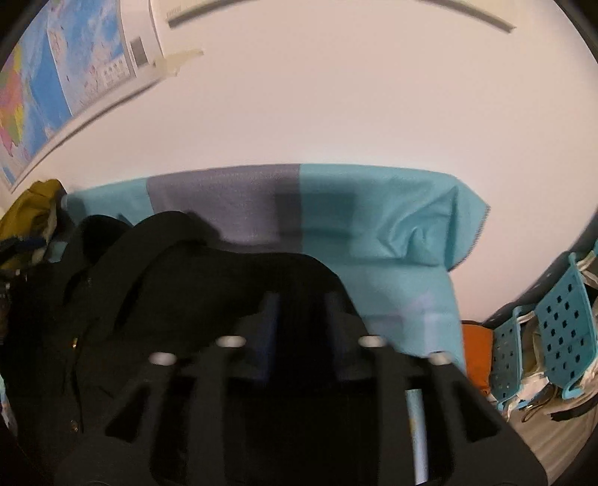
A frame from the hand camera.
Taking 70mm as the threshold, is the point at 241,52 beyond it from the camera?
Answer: Yes.
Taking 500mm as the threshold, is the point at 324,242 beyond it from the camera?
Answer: No.
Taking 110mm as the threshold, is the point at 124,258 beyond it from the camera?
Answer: Yes.
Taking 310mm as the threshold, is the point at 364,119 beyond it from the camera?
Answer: No.
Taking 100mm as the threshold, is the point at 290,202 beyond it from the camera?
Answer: Yes.
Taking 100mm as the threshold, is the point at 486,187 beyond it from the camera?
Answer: Yes.
